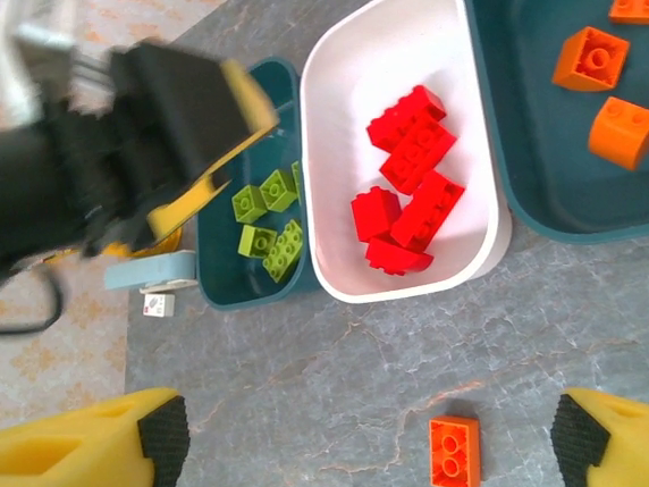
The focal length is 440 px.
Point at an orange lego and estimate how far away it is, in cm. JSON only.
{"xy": [626, 128], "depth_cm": 27.2}
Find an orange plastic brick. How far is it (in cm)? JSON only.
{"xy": [593, 55], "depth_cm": 30.0}
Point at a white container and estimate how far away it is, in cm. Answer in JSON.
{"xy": [406, 40], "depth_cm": 40.3}
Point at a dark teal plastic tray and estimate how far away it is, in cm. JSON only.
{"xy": [571, 194], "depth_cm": 31.4}
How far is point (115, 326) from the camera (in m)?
0.735
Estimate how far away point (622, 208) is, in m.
0.294
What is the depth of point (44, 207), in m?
0.167
